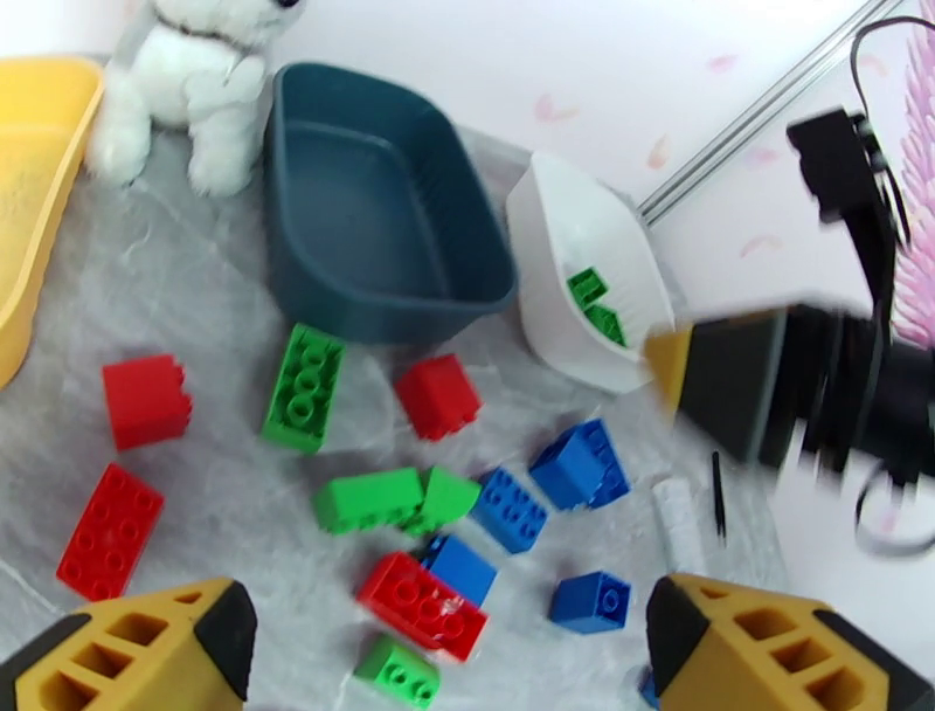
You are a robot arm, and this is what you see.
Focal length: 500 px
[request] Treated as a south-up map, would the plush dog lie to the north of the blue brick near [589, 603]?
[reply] No
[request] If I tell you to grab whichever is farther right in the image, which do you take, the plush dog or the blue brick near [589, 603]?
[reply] The blue brick
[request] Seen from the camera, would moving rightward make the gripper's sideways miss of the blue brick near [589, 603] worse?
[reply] No
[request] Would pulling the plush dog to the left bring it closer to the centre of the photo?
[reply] No
